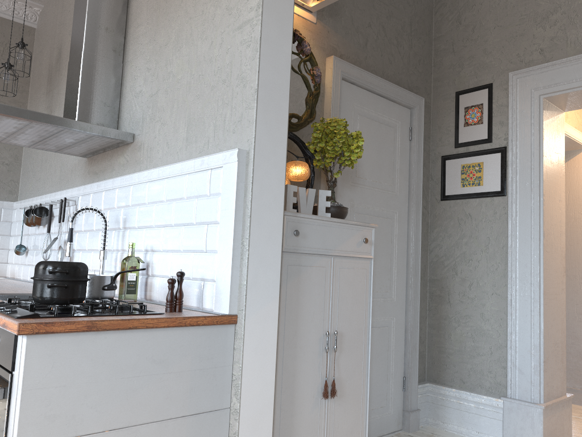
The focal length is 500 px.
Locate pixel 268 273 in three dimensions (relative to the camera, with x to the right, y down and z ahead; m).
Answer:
(-0.18, 0.22, 2.05)

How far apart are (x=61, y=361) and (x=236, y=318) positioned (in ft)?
2.12

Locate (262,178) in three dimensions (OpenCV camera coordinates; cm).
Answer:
(-20, -16, 204)

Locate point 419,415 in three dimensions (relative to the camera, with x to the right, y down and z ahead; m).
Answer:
(0.72, 1.33, 3.40)

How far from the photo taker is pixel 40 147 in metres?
3.09

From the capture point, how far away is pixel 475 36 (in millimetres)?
3582

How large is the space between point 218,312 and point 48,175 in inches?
105

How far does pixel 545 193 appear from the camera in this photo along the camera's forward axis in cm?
316

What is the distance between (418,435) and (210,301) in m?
1.97

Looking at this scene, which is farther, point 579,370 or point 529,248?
point 579,370

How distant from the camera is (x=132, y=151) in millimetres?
2849

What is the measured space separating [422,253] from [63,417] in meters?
2.62

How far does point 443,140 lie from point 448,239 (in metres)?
0.72

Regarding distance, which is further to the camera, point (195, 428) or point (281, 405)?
point (281, 405)

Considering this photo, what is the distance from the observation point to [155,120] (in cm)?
268

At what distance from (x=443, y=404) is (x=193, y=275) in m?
2.16

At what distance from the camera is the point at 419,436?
3.27 metres

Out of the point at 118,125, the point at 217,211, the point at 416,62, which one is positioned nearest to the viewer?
the point at 217,211

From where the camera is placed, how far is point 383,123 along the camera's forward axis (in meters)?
3.35

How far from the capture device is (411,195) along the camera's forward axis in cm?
350

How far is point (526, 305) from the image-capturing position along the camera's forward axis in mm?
3116

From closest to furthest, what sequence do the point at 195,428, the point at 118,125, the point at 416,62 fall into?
1. the point at 195,428
2. the point at 118,125
3. the point at 416,62

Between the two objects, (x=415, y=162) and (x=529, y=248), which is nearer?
(x=529, y=248)
